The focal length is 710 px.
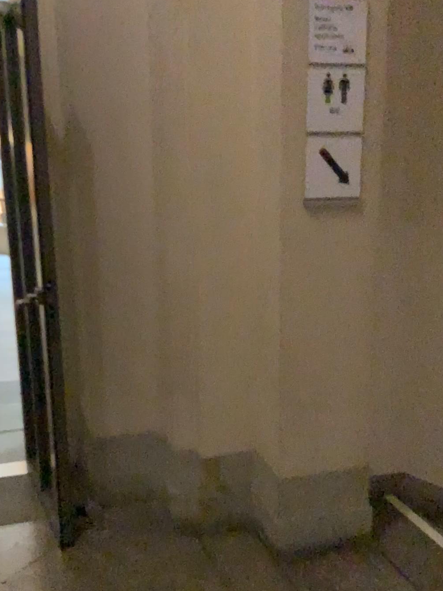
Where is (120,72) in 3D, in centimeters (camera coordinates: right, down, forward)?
(-40, -88, 288)

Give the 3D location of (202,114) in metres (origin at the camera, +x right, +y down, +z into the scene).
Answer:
(-0.07, -0.66, 2.67)

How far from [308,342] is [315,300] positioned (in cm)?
16

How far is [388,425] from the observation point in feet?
10.6

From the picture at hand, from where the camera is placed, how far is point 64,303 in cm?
298

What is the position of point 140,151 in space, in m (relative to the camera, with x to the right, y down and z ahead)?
(-0.33, -0.59, 2.96)

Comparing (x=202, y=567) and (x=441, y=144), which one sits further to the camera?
(x=441, y=144)

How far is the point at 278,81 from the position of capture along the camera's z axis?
7.98 ft

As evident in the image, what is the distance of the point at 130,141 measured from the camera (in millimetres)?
2938

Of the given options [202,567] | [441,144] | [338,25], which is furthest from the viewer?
[441,144]

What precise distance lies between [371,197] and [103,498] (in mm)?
1787

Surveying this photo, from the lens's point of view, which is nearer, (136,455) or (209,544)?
(209,544)

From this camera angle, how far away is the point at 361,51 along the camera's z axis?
2456 mm

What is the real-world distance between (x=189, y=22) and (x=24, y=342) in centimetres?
139

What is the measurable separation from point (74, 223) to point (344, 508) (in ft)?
5.22

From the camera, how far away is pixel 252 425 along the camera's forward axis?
288cm

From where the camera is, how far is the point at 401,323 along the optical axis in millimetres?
3151

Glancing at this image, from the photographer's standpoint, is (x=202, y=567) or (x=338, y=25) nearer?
(x=338, y=25)

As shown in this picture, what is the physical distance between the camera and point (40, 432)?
3.12 m

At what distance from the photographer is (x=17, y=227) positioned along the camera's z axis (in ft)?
8.49

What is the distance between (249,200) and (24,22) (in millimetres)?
989

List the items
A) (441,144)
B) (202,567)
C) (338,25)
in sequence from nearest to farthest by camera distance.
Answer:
(338,25), (202,567), (441,144)

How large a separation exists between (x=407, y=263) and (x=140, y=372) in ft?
4.17
